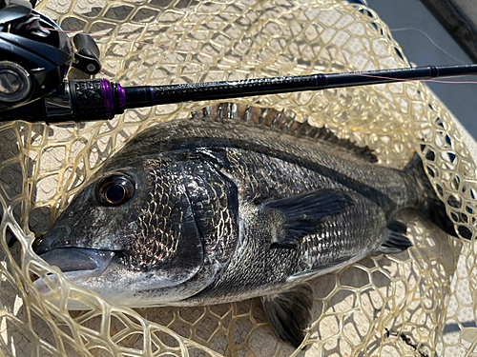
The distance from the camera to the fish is 44.1 cm.
